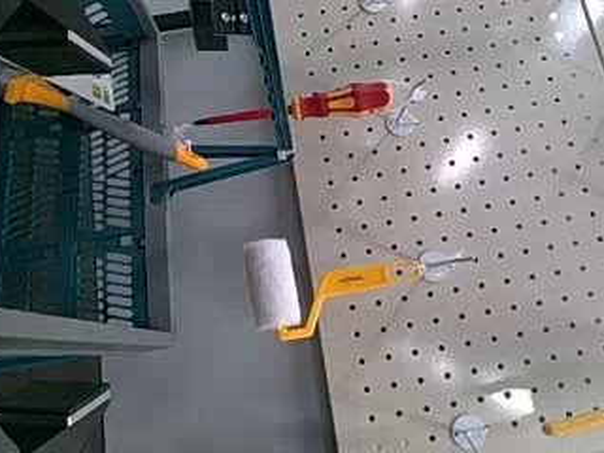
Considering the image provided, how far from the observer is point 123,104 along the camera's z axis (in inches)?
14.98

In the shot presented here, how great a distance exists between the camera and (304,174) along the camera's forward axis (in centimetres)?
48.4

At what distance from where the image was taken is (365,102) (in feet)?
1.321

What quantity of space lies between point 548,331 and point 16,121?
1.871ft

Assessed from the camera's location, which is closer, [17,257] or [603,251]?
[17,257]

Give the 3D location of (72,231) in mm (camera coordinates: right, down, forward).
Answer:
(-189, 4, 340)

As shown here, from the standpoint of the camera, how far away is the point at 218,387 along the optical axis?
46.9cm

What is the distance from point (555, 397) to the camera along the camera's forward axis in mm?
420

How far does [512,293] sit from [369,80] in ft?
0.995

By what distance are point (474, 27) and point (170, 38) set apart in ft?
1.330

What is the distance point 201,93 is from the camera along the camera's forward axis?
54.8 cm

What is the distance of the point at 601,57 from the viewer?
49.5 cm

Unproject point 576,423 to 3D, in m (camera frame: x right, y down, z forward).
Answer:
(0.229, 0.165, 0.330)

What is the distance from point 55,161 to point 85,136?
0.116 feet

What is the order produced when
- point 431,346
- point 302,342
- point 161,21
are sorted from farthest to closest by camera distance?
point 161,21 > point 302,342 > point 431,346

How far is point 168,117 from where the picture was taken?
0.545 meters

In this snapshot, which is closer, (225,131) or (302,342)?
(302,342)

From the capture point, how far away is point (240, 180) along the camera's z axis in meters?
0.518

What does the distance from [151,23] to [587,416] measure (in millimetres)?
521

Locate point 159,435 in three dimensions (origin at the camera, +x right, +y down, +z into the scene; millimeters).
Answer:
(-161, 237, 463)

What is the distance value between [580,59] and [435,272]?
13.02 inches

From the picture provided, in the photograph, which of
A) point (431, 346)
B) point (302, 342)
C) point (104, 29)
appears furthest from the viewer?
point (302, 342)

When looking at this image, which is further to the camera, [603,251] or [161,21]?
[161,21]
